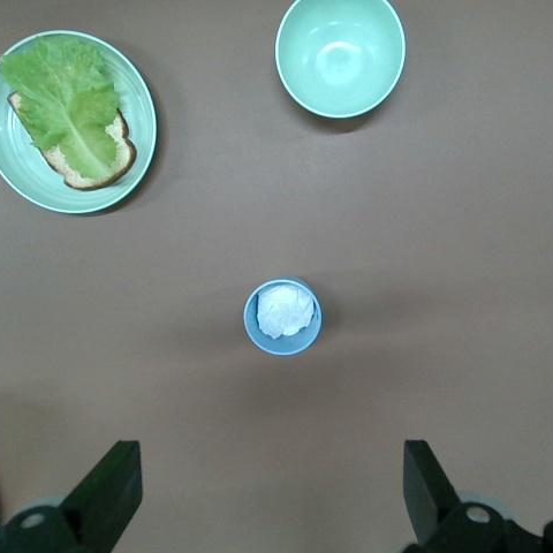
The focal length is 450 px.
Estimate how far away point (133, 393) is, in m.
0.574
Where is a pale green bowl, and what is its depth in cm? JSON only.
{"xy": [340, 48], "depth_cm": 50.5}
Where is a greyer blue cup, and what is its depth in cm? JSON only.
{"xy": [294, 345], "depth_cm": 49.6}
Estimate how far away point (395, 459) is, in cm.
58.5
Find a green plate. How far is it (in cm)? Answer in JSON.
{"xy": [17, 160], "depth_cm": 52.2}
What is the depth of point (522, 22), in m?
0.506
